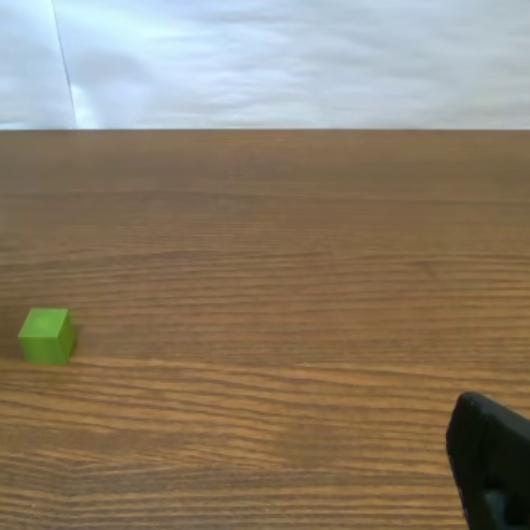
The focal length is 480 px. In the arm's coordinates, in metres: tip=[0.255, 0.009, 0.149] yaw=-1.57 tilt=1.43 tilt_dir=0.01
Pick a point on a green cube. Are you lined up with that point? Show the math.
Green cube: pixel (47, 337)
Spot straight below the gripper: below the image
Error right in the image ≈ -0.114 m
Error up in the image ≈ 0.163 m
Image right, in the arm's axes = (cos(yaw), sin(yaw)) = (cos(-1.57), sin(-1.57)) = (0.001, -1.000)
Image up, in the arm's axes = (-sin(yaw), cos(yaw)) = (1.000, 0.001)
Move = error right × image right + error up × image up = -0.114 × (0.001, -1.000) + 0.163 × (1.000, 0.001) = (0.163, 0.114) m
Goal = tip + move = (0.255, 0.009) + (0.163, 0.114) = (0.418, 0.123) m
Distance to move = √(0.163² + 0.114²) = 0.199 m
Lined up (within 0.02 m)? 0.199 ≥ 0.02, so no
